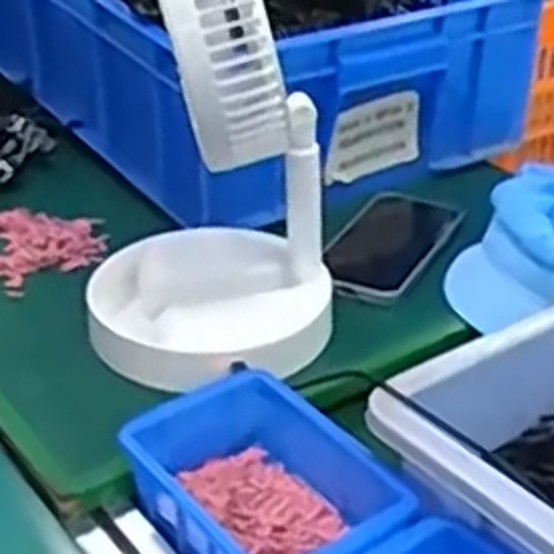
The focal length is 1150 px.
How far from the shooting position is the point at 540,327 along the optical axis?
0.660 meters

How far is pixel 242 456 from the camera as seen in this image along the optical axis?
666 mm

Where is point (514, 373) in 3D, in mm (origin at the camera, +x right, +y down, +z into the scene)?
(135, 55, 655)

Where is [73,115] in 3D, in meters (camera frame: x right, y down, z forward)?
(-0.178, -0.141, 1.006)

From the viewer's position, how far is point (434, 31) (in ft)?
2.789

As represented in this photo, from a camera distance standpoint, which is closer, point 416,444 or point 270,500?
point 416,444

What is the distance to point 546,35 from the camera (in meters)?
1.189

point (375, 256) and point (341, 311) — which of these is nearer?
point (341, 311)

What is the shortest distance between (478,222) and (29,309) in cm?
32.2

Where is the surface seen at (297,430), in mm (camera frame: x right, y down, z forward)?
(12, 86, 661)

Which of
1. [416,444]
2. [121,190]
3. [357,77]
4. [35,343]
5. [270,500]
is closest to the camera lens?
[416,444]

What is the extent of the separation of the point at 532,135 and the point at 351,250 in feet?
1.374

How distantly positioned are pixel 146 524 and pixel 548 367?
243 mm

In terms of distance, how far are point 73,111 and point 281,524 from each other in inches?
19.93

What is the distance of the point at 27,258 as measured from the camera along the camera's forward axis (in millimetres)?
824

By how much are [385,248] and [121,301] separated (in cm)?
27.2

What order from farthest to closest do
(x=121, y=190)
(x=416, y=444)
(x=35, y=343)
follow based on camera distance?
(x=121, y=190) → (x=35, y=343) → (x=416, y=444)

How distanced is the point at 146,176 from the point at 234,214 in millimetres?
105

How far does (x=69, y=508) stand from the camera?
624mm

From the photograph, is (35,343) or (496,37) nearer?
(35,343)

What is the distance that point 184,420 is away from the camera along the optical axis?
646mm

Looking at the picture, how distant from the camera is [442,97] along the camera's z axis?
897 mm

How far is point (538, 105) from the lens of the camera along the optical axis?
1.246 m
